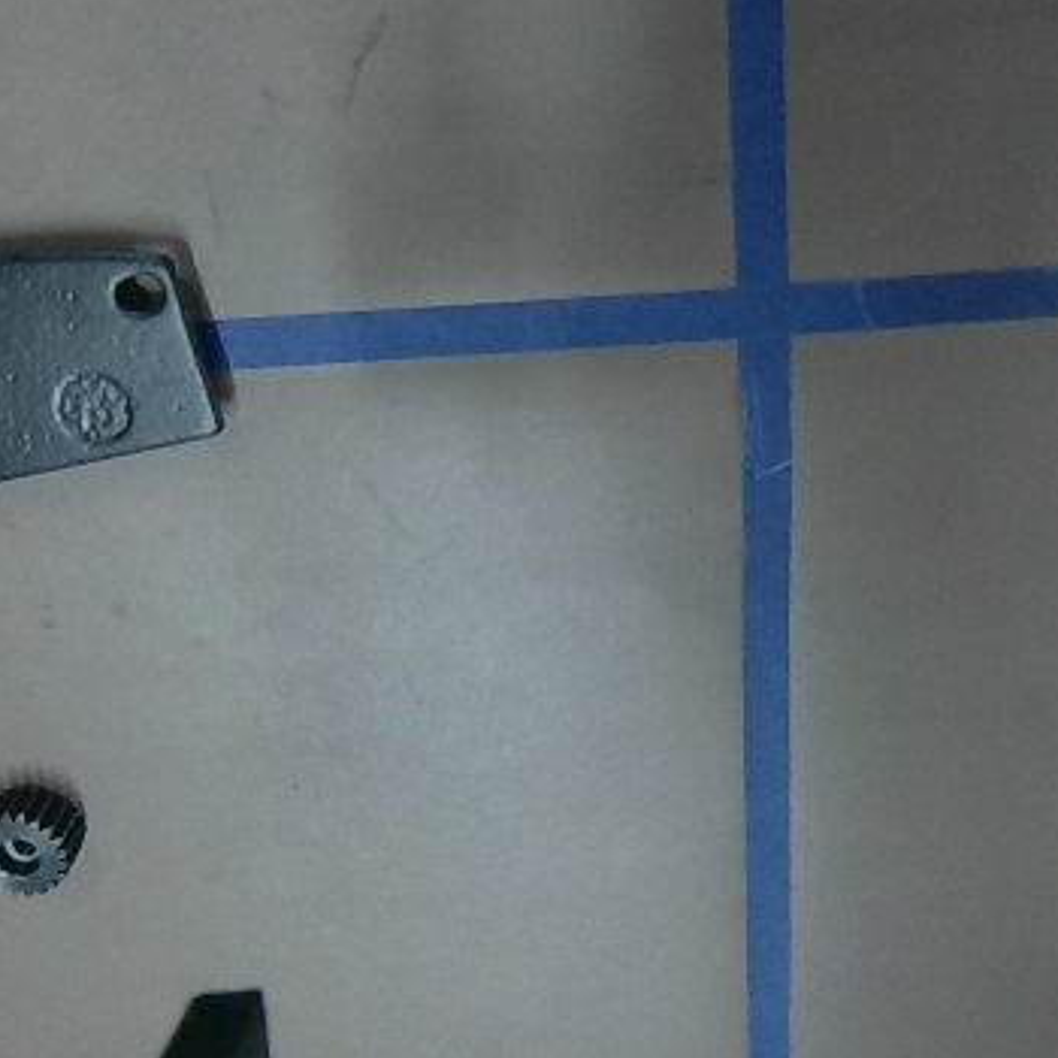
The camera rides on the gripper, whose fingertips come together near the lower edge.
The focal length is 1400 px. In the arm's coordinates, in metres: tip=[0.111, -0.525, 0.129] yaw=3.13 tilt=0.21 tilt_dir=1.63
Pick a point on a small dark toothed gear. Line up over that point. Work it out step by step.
Small dark toothed gear: pixel (22, 847)
Where the gripper would land: (632, 587)
Error right in the picture ≈ -0.132 m
Error up in the picture ≈ -0.057 m
Picture right, in the arm's axes = (cos(yaw), sin(yaw)) = (cos(3.13), sin(3.13)) = (-1.000, 0.012)
Picture up, in the arm's axes = (-sin(yaw), cos(yaw)) = (-0.012, -1.000)
Move = error right * picture right + error up * picture up = -0.132 * (-1.000, 0.012) + (-0.057) * (-0.012, -1.000) = (0.133, 0.055) m
Goal = tip + move = (0.111, -0.525) + (0.133, 0.055) = (0.244, -0.470) m
Distance to move = sqrt(0.133^2 + 0.055^2) = 0.144 m
Lined up before moving (within 0.02 m)? 0.144 >= 0.02, so no
